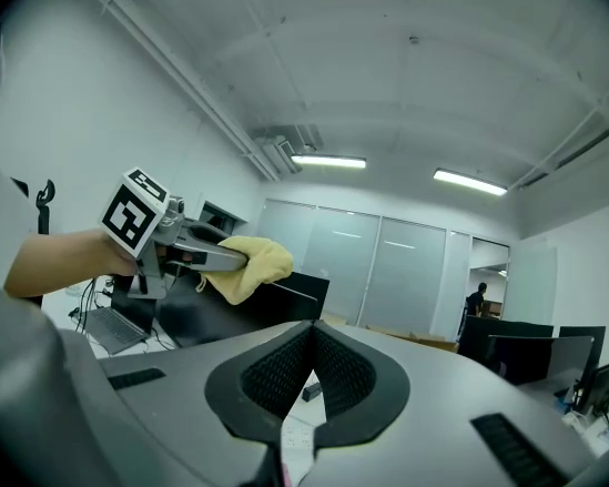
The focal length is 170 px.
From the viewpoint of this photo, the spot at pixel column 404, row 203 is 102.2 inches away.
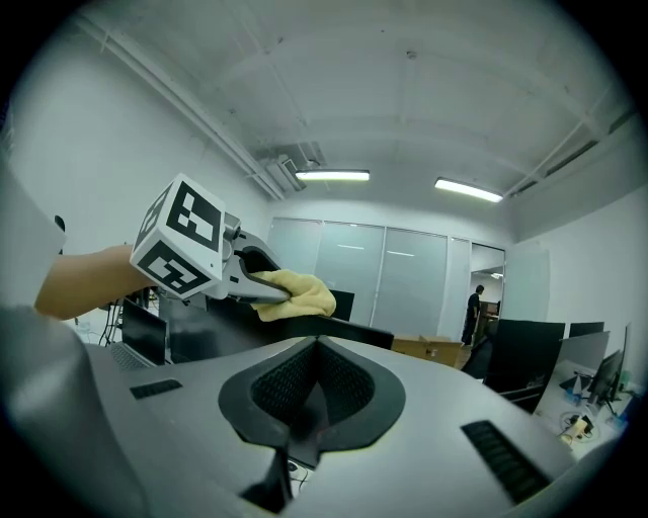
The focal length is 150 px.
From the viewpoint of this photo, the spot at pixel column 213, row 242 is 4.4 inches away.
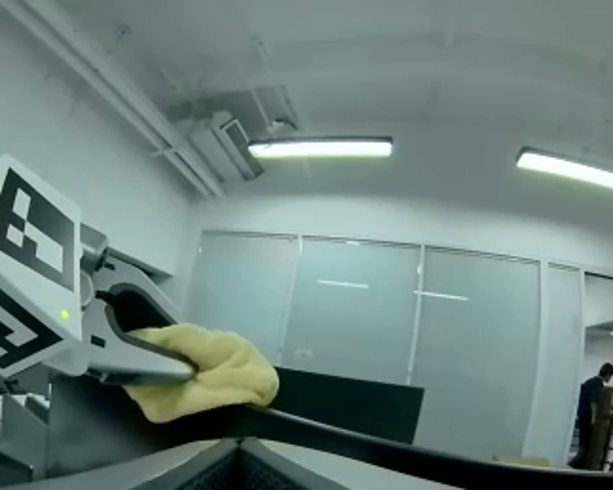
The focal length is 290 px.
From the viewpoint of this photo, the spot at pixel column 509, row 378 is 85.5 inches away.
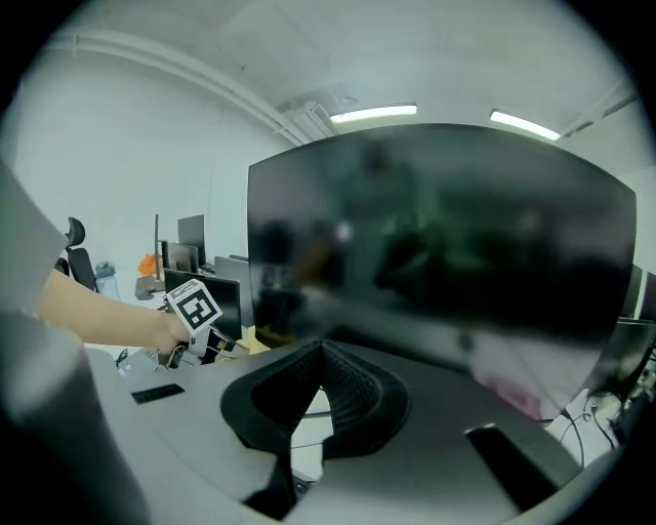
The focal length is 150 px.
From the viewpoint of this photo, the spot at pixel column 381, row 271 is 6.7 inches away.
